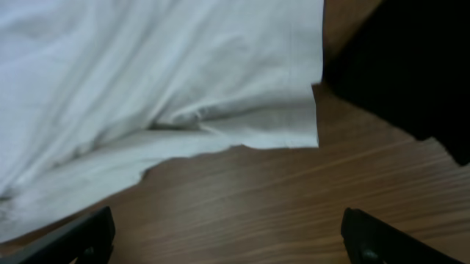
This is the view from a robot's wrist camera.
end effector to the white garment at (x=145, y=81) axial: 0.169 metres
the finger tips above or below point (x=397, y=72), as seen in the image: below
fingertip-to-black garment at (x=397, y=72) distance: 0.188 metres
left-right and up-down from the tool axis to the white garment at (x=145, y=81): left by 0.090 metres; up by 0.016 metres
